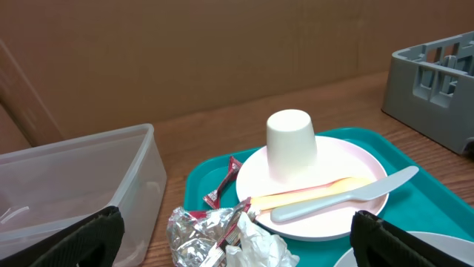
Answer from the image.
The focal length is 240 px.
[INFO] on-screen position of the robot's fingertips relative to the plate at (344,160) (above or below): below
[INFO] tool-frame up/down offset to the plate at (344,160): down 11.1 cm
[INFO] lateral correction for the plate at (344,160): right
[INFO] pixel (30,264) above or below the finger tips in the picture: below
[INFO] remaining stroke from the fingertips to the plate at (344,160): 21.9 cm
